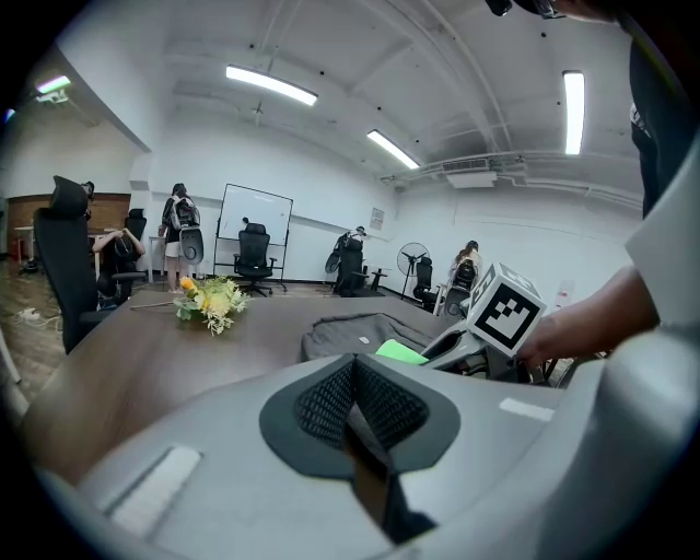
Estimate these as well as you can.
Query: How far apart are the point at [294, 279] and the point at [222, 152] in real space, point to point?
1) 4.57 m 2) 1.01 m 3) 2.76 m 4) 1.67 m
Result: 3
Query: Report the point-to-point distance between the point at [331, 161] and the point at [317, 230].
1) 0.98 m 2) 1.54 m 3) 2.43 m
Result: 2
Query: Determine the distance from the point at [429, 242] to the point at [392, 240].
1) 0.36 m 2) 0.20 m 3) 0.63 m 4) 1.13 m
Result: 4
Query: the depth at the point at [294, 279]?
1) 0.83 m 2) 6.81 m 3) 3.37 m 4) 1.67 m
Result: 3
Query: What distance separates the point at [372, 253] from the camera?
1) 17.80 m 2) 4.31 m 3) 8.76 m
Result: 2
